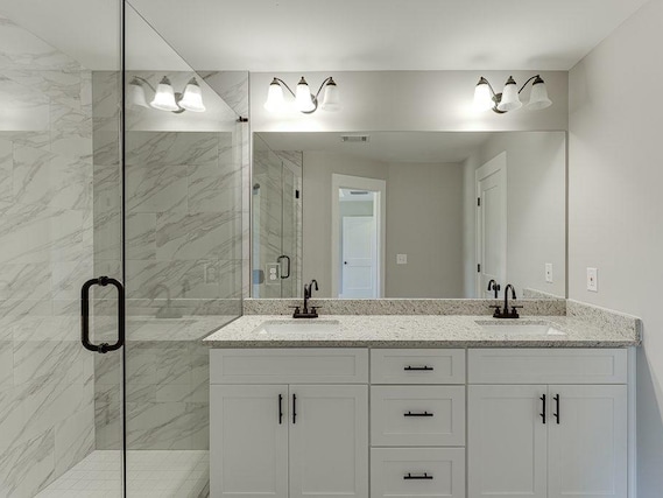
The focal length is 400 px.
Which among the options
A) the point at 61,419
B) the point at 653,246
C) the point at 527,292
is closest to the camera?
the point at 653,246

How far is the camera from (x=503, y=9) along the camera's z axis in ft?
5.80

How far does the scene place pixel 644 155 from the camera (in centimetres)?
169

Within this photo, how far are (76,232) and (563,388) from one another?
2.34 metres

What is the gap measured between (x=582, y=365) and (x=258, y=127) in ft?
6.89

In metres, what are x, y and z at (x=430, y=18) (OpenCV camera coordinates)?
(0.46, -1.06, 1.84)

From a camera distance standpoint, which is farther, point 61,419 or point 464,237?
point 464,237

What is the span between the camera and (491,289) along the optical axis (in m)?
2.38

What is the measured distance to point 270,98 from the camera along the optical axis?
2303 mm

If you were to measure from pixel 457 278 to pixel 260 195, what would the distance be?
1286 mm

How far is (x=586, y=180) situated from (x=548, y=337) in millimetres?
928

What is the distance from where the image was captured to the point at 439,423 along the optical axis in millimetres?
1798

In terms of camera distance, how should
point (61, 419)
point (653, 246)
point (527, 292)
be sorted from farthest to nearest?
point (527, 292) > point (61, 419) > point (653, 246)

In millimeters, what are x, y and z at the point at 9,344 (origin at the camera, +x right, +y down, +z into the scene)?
(-1386, 412, 1779)

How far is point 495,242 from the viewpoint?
7.77ft

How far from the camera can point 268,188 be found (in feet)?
7.97

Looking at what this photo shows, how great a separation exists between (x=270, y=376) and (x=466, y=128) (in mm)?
1763

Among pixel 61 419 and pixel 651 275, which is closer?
pixel 651 275

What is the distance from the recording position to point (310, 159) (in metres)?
2.44

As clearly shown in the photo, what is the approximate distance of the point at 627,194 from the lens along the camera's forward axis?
1.80 metres

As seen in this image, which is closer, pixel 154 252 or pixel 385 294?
pixel 154 252

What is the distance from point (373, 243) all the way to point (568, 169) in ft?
3.98

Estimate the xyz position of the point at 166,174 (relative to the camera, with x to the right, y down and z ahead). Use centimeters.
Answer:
(-73, -33, 180)
